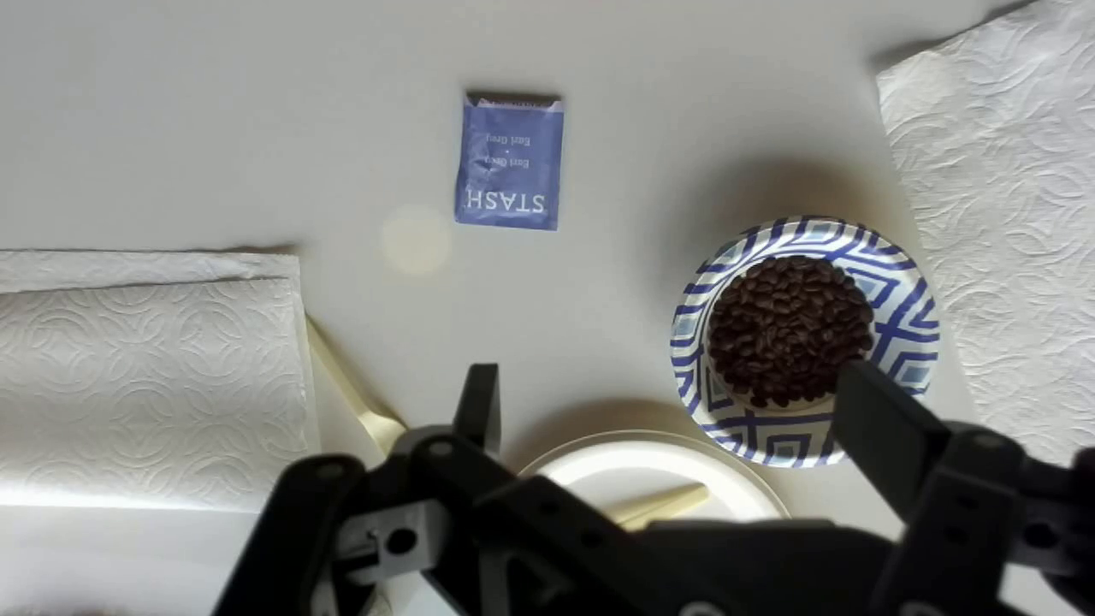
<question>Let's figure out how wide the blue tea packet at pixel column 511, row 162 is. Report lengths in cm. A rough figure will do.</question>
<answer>6</answer>
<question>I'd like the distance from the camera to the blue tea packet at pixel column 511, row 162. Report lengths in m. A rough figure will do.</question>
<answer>0.39</answer>
